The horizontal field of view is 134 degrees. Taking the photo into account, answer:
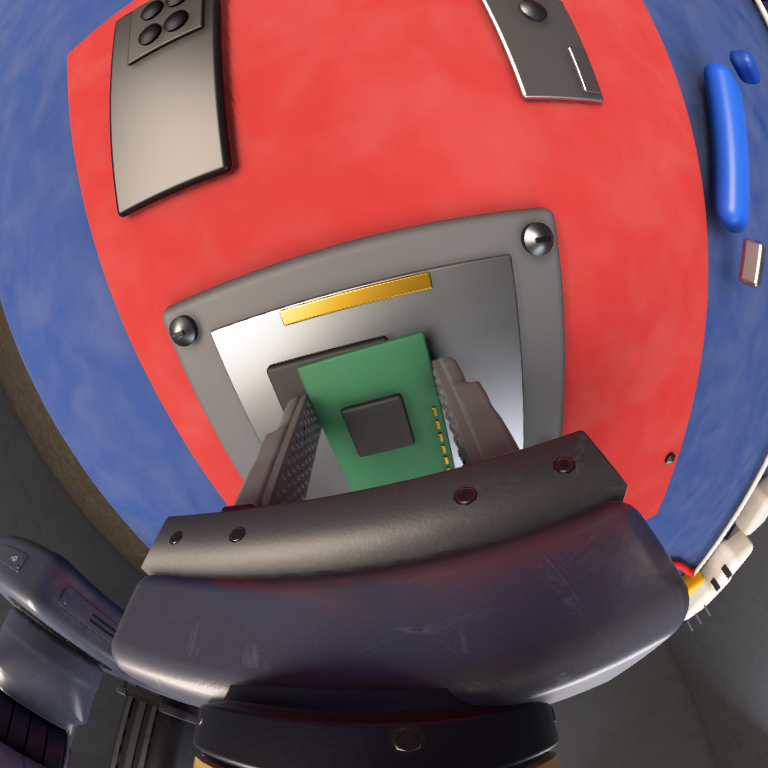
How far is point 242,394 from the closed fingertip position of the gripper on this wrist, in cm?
7.0

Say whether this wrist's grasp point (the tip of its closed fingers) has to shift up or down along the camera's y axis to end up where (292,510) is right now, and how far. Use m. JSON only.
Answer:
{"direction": "down", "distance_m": 0.023}

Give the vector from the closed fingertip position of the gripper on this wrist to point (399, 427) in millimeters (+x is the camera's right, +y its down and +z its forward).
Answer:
(12, 16, 1)

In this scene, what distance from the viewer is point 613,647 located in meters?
0.03

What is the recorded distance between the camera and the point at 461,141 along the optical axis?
12.4 centimetres

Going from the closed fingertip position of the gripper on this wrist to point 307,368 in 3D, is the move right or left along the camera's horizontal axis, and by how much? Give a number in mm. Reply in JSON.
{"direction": "left", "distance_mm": 30}

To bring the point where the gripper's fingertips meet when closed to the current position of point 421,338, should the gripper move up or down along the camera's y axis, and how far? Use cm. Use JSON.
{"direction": "up", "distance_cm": 2.5}

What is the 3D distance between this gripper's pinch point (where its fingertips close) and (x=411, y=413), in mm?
20

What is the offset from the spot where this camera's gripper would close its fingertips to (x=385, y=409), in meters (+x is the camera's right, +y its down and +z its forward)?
(0.005, 0.007, -0.004)

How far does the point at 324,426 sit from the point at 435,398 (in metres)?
0.06

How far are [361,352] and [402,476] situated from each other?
2.97 inches

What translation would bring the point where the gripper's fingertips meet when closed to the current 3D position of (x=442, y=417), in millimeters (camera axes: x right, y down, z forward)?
(34, 11, 4)

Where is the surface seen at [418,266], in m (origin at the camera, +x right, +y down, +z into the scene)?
(0.015, -0.052, 0.140)

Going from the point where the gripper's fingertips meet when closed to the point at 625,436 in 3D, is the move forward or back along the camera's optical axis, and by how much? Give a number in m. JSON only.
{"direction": "forward", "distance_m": 0.050}

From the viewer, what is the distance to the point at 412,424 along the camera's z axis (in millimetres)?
161

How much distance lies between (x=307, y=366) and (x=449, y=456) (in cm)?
8.8

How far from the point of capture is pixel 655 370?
0.594 ft

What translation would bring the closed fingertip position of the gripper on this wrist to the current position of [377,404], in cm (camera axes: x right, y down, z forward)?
(0.2, 0.4, -0.5)

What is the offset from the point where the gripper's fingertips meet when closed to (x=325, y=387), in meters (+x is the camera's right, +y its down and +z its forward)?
(-0.022, -0.004, -0.005)

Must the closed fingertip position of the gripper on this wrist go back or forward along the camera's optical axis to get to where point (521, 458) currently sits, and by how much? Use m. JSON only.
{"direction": "back", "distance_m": 0.093}
